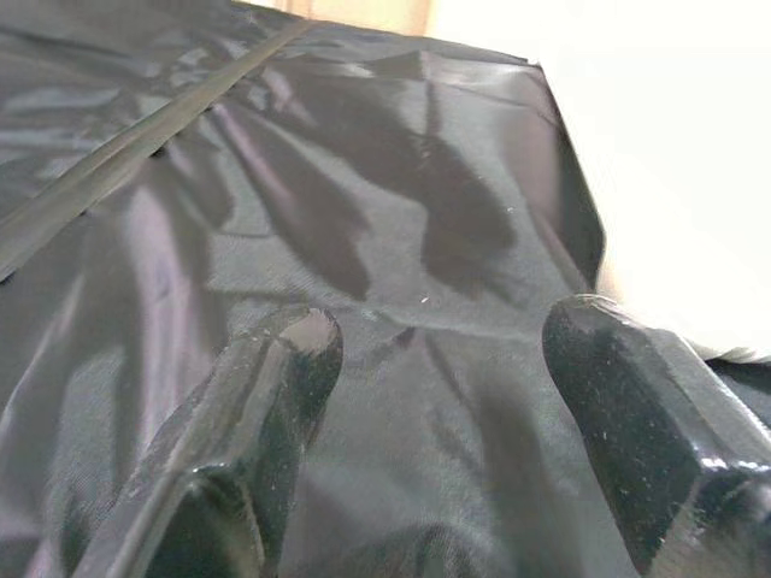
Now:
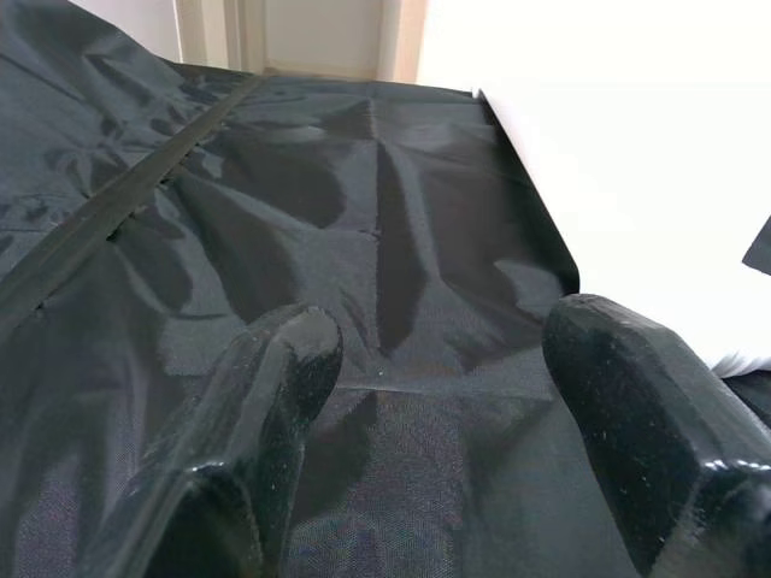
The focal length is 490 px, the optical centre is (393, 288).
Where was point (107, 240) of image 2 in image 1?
[151, 157]
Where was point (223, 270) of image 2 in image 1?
[264, 196]
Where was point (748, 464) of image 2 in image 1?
on the gripper
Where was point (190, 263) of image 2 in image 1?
[232, 187]
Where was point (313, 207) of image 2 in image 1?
[358, 145]
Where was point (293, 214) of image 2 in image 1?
[336, 150]
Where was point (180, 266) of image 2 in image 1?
[221, 189]
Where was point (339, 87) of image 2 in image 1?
[389, 33]
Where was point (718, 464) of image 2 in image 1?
on the gripper
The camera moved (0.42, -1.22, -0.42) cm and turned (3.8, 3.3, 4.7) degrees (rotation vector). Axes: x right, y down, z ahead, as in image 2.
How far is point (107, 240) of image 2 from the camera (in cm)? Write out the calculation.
Match in image 1: (151, 157)
Lens distortion: small
Corrected for the turn = (151, 157) rotated by (-3.8, -3.3, -4.7) degrees = (110, 209)
Parallax in y = 209 − 240 = -31 px
Pixels from centre = 209 − 288 = -79 px
Depth = (focal length × move down − pixels from centre × move ahead) / parallax = (490 × (-1.22) − (-79) × (-0.42)) / (-31) = (-597.8 − 33.18) / (-31) = -630.98 / (-31) = 20.4 cm
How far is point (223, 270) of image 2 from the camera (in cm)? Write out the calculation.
Match in image 1: (264, 196)
Lens distortion: small
Corrected for the turn = (264, 196) rotated by (-3.8, -3.3, -4.7) degrees = (229, 240)
Parallax in y = 240 − 270 = -30 px
Pixels from centre = 240 − 288 = -48 px
Depth = (focal length × move down − pixels from centre × move ahead) / parallax = (490 × (-1.22) − (-48) × (-0.42)) / (-30) = (-597.8 − 20.16) / (-30) = -617.96 / (-30) = 20.6 cm
